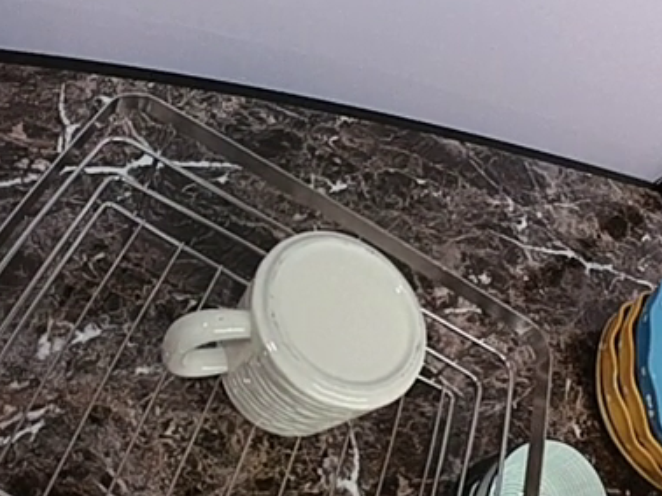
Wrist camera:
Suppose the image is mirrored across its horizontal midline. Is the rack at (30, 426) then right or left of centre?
Left

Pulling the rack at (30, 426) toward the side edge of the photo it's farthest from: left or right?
Right

